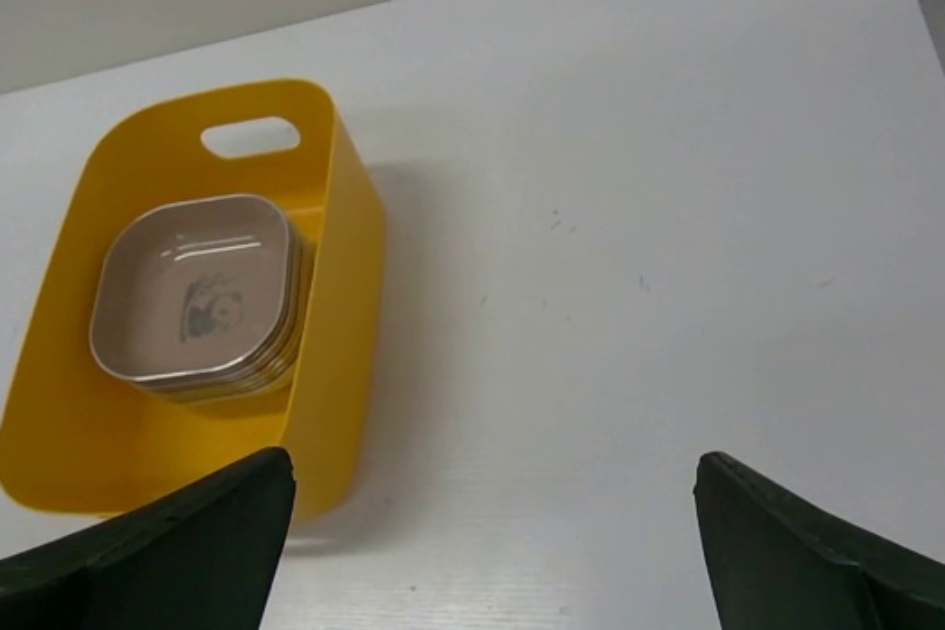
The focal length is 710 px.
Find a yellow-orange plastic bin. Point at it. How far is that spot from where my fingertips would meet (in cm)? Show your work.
Where the fingertips would meet: at (490, 467), depth ≈ 14.9 cm
Yellow-orange plastic bin: at (89, 443), depth ≈ 49.3 cm
Forward = object depth − fingertip depth = 49.3 − 14.9 = 34.4 cm
Right of the fingertips ≈ -29.6 cm
Down from the fingertips ≈ 2.8 cm
Distance = √(forward² + right² + down²) = √(34.4² + (-29.6)² + 2.8²) = 45.5 cm
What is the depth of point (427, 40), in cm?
65.2
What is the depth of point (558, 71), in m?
0.600
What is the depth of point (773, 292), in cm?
47.7
